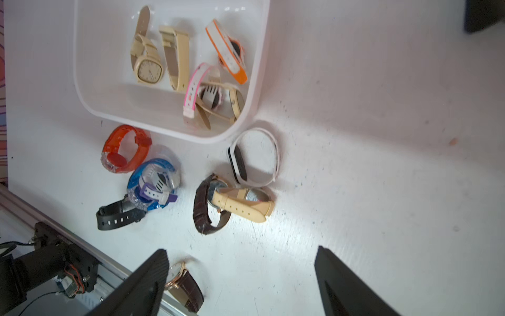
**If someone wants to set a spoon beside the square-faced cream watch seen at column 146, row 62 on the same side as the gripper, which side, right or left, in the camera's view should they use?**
right

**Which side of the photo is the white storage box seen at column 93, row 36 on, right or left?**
left

